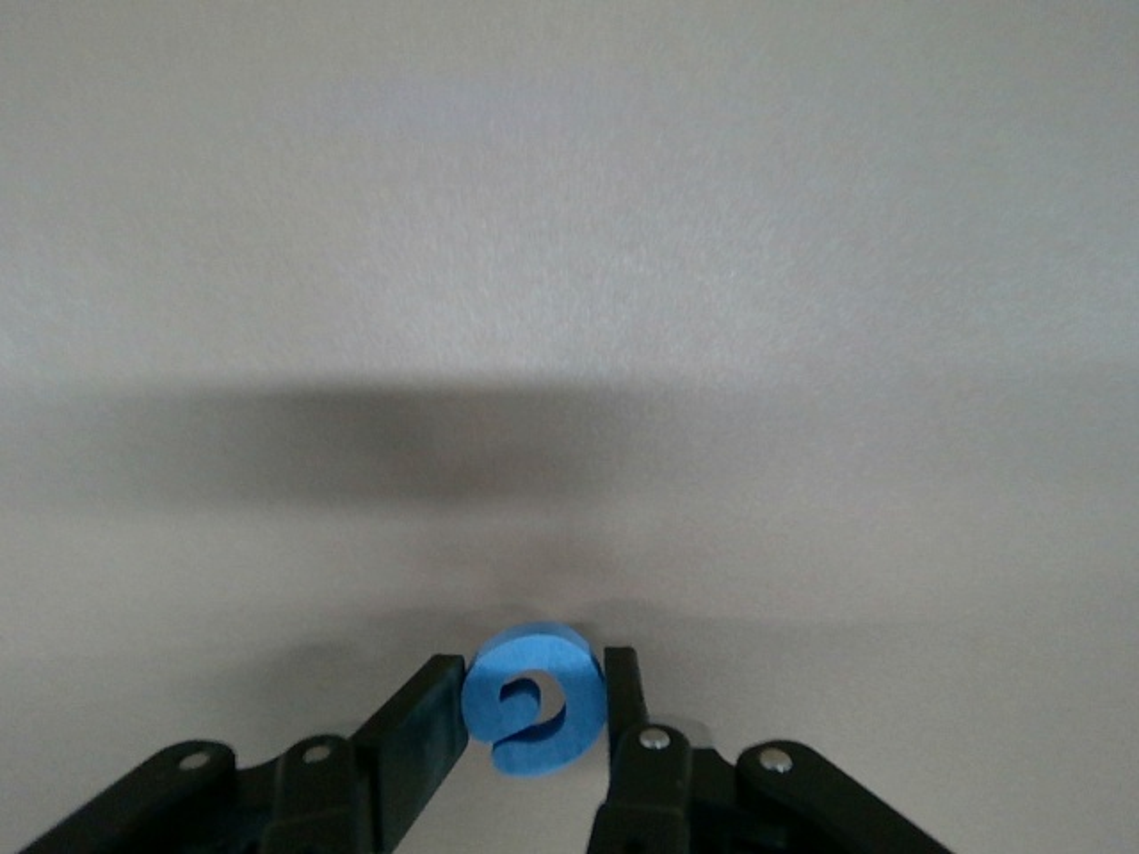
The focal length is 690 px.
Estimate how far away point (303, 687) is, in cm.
16.6
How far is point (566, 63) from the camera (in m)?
0.156
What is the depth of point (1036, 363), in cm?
17.0
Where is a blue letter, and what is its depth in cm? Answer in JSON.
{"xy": [533, 703], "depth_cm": 15.6}
